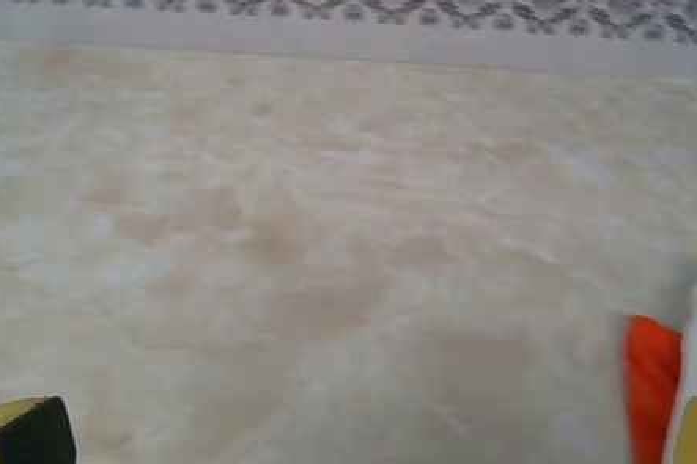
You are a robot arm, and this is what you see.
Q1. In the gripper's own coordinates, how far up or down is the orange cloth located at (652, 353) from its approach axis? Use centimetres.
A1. 11.6 cm down

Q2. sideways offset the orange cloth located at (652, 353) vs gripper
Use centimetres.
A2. 12.9 cm to the right

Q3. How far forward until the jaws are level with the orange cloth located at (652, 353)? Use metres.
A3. 0.154 m

